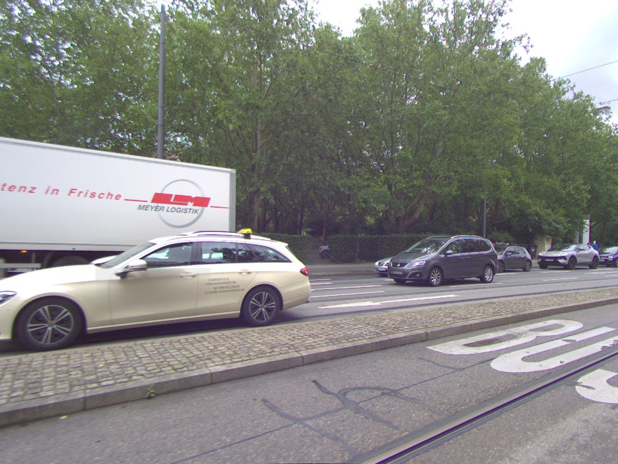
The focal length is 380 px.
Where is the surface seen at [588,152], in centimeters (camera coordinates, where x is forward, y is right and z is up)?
(4021, 2989, 814)

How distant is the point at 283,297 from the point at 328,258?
661 inches

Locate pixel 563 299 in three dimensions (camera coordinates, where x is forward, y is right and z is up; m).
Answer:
(8.71, 5.91, -1.50)

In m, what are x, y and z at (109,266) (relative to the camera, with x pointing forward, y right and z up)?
(5.31, -2.76, -0.46)

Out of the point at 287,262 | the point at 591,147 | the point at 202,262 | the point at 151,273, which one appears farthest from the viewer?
the point at 591,147

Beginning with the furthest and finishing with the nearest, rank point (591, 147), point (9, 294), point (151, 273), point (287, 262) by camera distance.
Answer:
point (591, 147), point (287, 262), point (151, 273), point (9, 294)

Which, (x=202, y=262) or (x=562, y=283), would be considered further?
(x=562, y=283)

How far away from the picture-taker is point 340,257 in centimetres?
2371

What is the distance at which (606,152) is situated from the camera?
136 ft

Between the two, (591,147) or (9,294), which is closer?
(9,294)

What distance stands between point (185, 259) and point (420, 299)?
5768mm

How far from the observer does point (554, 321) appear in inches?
274

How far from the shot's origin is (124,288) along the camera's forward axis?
209 inches

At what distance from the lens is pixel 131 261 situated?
17.5ft

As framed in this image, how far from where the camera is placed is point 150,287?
546 cm

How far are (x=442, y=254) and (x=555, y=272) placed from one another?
923cm

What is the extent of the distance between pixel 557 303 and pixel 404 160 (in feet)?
57.6

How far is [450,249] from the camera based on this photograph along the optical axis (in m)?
13.2

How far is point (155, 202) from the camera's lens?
35.8 feet

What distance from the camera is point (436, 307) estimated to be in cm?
726

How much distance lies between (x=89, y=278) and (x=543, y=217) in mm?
40126

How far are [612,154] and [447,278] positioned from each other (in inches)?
1729

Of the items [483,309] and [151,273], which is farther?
[483,309]
